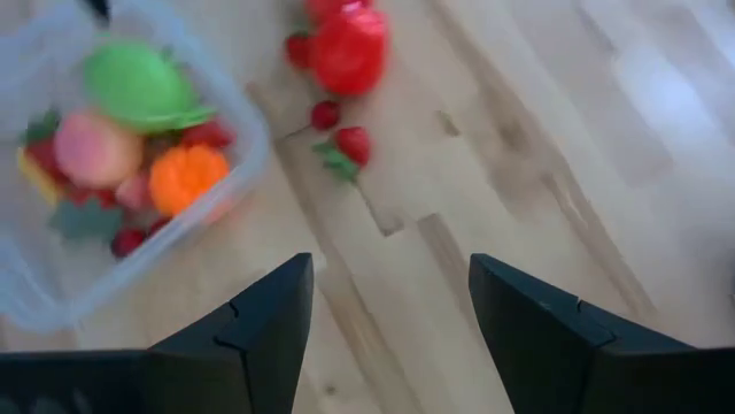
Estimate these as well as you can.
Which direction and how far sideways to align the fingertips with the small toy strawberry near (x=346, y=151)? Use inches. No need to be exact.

Roughly 1 in left for the small toy strawberry near (x=346, y=151).

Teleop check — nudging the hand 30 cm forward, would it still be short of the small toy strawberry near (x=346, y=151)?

No

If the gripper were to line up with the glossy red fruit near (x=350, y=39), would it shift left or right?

I'd say left.

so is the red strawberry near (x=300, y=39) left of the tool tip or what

Yes

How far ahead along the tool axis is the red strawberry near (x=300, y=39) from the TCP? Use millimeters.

Around 210 mm forward.

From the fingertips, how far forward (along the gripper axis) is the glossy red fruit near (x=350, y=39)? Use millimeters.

169 mm along the approach axis.

